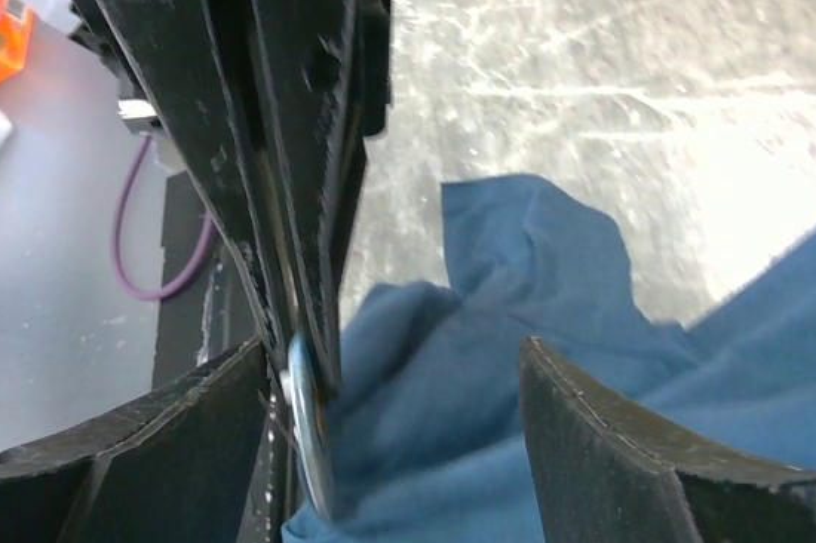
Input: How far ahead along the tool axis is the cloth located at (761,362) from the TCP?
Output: 6 centimeters
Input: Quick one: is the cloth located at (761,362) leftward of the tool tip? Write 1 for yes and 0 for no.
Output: 0
